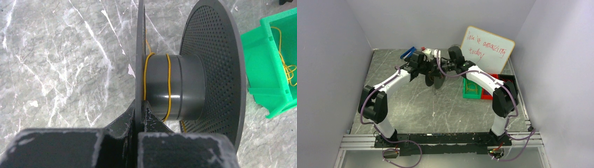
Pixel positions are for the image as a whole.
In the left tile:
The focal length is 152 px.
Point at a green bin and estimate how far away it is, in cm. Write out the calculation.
Pixel: (266, 59)
Endpoints: (269, 16), (269, 118)
Size in pixels = 118 − 16 = 102 px
Actual size ≈ 18.4 cm
Distance = focal length × actual size / size in pixels = 152 × 18.4 / 102 = 27.4 cm
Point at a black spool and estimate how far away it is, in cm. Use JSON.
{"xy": [196, 80], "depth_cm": 15.5}
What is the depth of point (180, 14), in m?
0.304
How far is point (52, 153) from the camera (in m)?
0.031
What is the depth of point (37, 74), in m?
0.265
